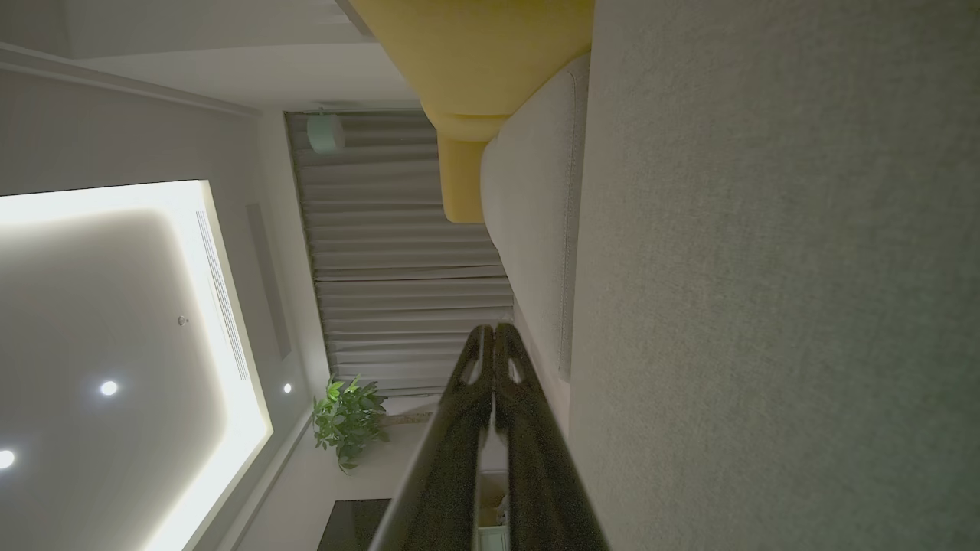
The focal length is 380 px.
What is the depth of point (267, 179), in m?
3.365
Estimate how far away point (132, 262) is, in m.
2.113
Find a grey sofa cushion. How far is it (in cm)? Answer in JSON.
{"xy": [532, 155], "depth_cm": 70.3}
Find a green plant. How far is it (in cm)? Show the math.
Position in the image: (348, 412)
Edge pixels: (348, 385), (353, 467)
Size in pixels = sqrt((353 - 348)^2 + (467 - 385)^2) = 82 px
True size: about 73.1 cm
Distance = focal length * true size / size in pixels = 380 * 73.1 / 82 = 338.8 cm
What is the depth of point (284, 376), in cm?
374.8
